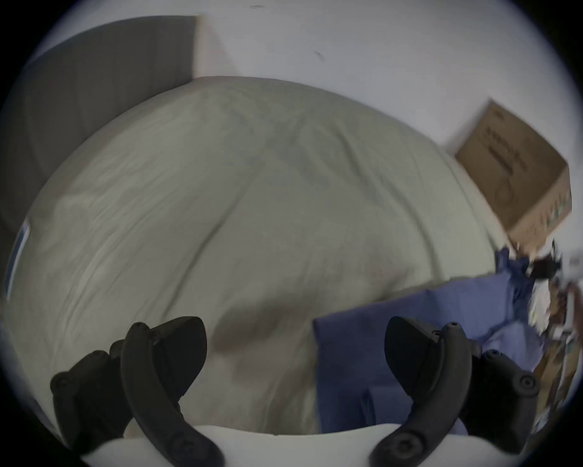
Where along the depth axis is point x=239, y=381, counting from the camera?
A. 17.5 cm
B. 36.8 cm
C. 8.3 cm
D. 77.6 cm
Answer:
C
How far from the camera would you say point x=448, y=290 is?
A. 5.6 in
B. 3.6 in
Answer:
A
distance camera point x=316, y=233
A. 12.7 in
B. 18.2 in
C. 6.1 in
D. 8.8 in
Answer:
C
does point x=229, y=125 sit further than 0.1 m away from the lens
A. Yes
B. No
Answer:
A
